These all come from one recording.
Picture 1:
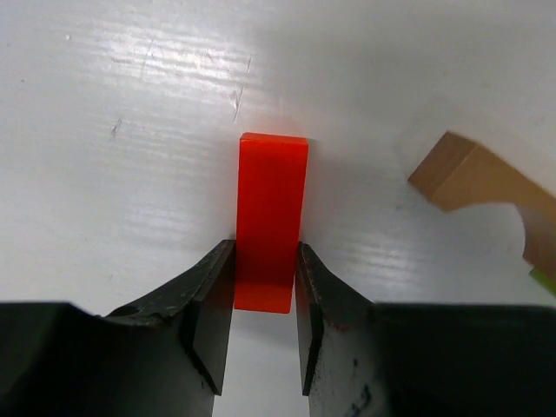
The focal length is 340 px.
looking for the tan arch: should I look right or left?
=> right
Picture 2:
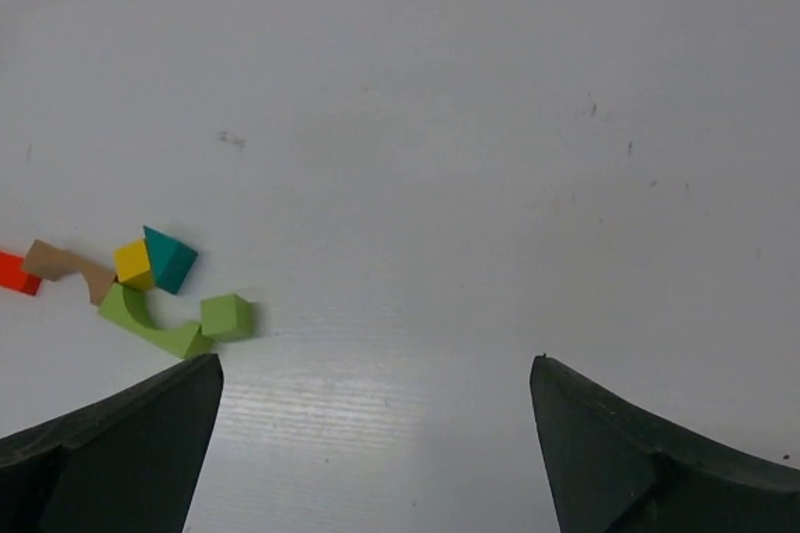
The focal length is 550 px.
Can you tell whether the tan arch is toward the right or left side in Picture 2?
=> left
